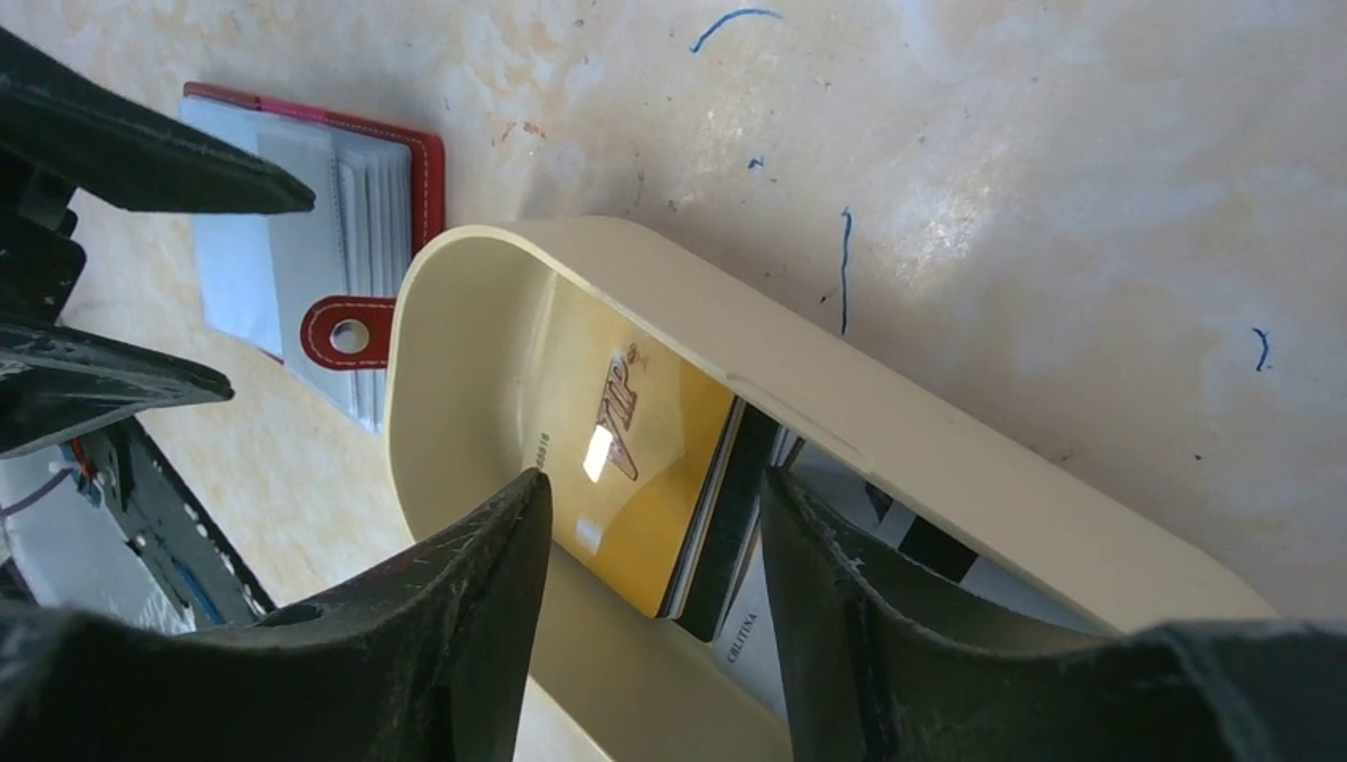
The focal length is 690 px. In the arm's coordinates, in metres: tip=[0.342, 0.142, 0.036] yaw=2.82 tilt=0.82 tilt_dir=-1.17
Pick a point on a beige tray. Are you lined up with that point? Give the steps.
Beige tray: pixel (625, 670)
Spot straight below the gripper: (685, 464)
Gap right in the image ≈ -0.009 m
Gap up in the image ≈ -0.052 m
Image right, in the arm's axes = (cos(yaw), sin(yaw)) = (cos(2.82), sin(2.82)) = (-0.949, 0.316)
Image up, in the arm's axes = (-sin(yaw), cos(yaw)) = (-0.316, -0.949)
Move = gap right * image right + gap up * image up = -0.009 * (-0.949, 0.316) + (-0.052) * (-0.316, -0.949) = (0.025, 0.047) m
Goal = tip + move = (0.342, 0.142) + (0.025, 0.047) = (0.367, 0.189) m
Length of the move = sqrt(0.025^2 + 0.047^2) = 0.053 m
Lined up (within 0.02 m)? 0.053 >= 0.02, so no
